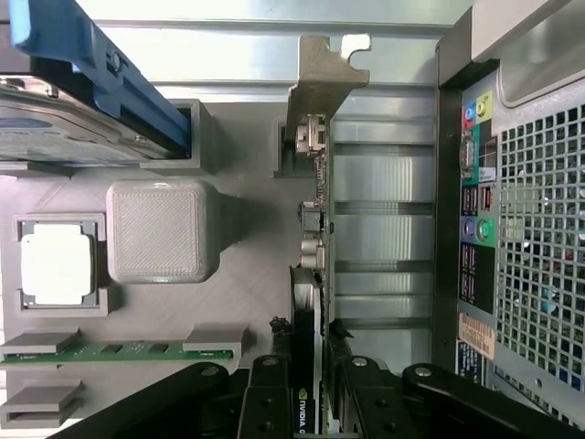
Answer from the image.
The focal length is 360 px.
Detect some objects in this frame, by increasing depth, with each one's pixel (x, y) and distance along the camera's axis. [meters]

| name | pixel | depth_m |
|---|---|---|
| gray plastic box | [162, 230] | 0.097 |
| hard drive | [69, 96] | 0.098 |
| green RAM stick | [78, 351] | 0.220 |

